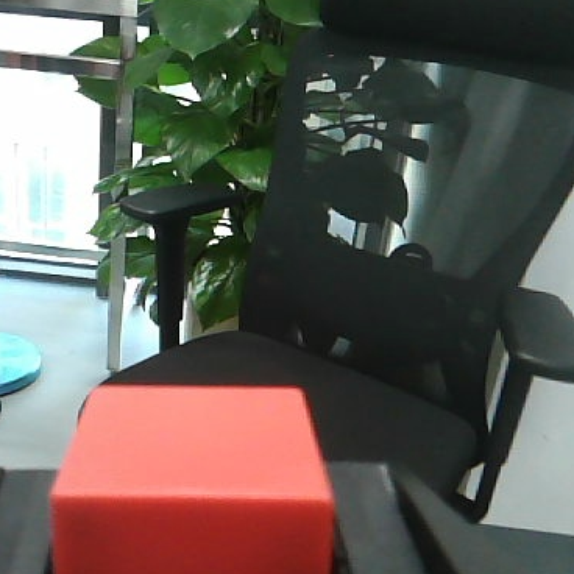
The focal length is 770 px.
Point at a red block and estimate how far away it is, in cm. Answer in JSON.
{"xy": [192, 503], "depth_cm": 8.0}
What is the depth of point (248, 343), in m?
1.31
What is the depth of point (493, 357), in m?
1.14
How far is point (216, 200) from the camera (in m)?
1.20
